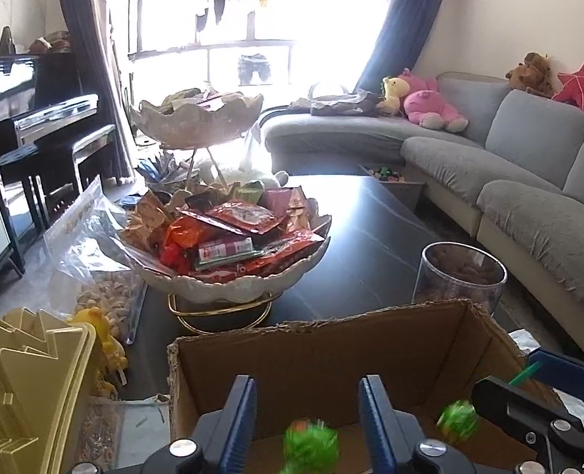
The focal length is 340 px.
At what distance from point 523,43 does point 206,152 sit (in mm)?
2305

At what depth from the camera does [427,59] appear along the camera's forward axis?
7.880ft

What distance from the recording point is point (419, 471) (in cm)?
6.2

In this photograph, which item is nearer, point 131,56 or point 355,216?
point 355,216

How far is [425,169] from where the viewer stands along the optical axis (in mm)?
1533

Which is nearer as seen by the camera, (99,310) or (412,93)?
(99,310)

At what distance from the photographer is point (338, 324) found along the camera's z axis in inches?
8.70

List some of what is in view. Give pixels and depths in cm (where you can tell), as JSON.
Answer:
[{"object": "cardboard box", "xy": [311, 351], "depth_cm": 22.7}, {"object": "green lollipop", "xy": [311, 439]}]

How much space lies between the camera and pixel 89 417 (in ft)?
0.74

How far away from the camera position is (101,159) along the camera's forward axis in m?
2.05

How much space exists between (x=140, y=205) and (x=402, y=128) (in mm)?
1707

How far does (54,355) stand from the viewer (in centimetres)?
21.8

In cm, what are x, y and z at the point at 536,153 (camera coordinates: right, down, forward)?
(125.1, -50.4, 141.8)

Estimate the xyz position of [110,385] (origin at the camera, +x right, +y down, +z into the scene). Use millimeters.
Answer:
(-187, 141, 287)

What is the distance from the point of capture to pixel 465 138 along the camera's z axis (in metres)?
1.96

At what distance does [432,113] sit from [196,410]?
222.2cm

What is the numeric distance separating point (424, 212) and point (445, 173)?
0.37 meters

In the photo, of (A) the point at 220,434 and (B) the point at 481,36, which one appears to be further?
(B) the point at 481,36
